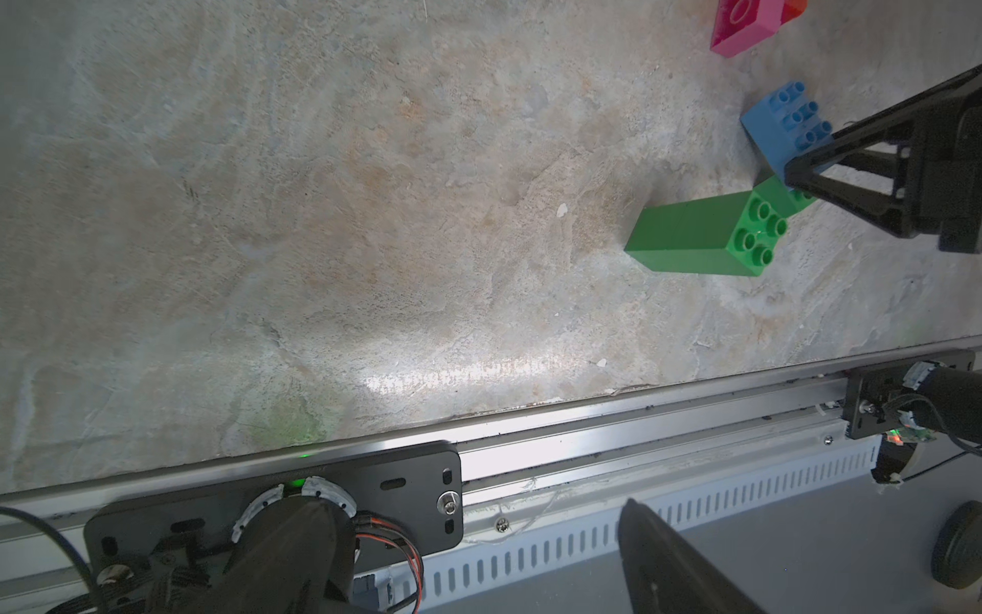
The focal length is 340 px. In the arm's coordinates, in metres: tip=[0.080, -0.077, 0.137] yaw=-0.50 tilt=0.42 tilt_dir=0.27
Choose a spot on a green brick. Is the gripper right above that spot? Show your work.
Green brick: pixel (781, 193)
Spot straight below the gripper: (414, 371)
Error right in the picture ≈ 0.279 m
Error up in the picture ≈ 0.109 m
Picture right, in the arm's axes = (cos(yaw), sin(yaw)) = (cos(-0.50), sin(-0.50)) = (0.878, -0.479)
Picture up, in the arm's axes = (-sin(yaw), cos(yaw)) = (0.479, 0.878)
Move = error right × picture right + error up × picture up = 0.279 × (0.878, -0.479) + 0.109 × (0.479, 0.878) = (0.297, -0.038) m
Goal = tip + move = (0.080, -0.077) + (0.297, -0.038) = (0.377, -0.115) m
Length of the move = √(0.297² + (-0.038)²) = 0.299 m
Lined up (within 0.02 m)? 0.299 ≥ 0.02, so no
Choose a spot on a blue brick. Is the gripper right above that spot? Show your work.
Blue brick: pixel (787, 128)
Spot straight below the gripper: (414, 371)
Error right in the picture ≈ 0.266 m
Error up in the picture ≈ 0.149 m
Picture right, in the arm's axes = (cos(yaw), sin(yaw)) = (cos(-0.50), sin(-0.50)) = (0.878, -0.479)
Picture up, in the arm's axes = (-sin(yaw), cos(yaw)) = (0.479, 0.878)
Move = error right × picture right + error up × picture up = 0.266 × (0.878, -0.479) + 0.149 × (0.479, 0.878) = (0.305, 0.003) m
Goal = tip + move = (0.080, -0.077) + (0.305, 0.003) = (0.385, -0.074) m
Length of the move = √(0.305² + 0.003²) = 0.305 m
Lined up (within 0.02 m)? 0.305 ≥ 0.02, so no
